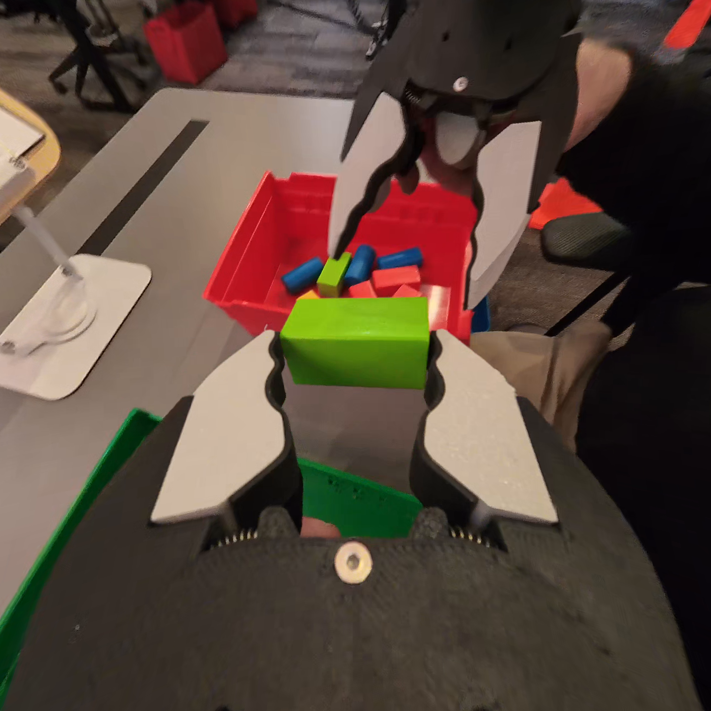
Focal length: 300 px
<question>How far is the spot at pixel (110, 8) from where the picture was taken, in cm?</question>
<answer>The camera is 285.1 centimetres from the spot at pixel (110, 8).</answer>
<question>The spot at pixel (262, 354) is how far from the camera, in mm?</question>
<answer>The depth is 107 millimetres.</answer>
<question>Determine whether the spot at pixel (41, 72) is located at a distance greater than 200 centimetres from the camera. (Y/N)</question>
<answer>Y.</answer>
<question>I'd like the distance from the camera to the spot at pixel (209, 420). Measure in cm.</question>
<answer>Around 8.1 centimetres.</answer>
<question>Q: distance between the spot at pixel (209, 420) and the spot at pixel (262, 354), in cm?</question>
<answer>It comes to 3.3 centimetres.</answer>
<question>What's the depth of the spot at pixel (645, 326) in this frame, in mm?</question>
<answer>Depth: 309 millimetres.</answer>
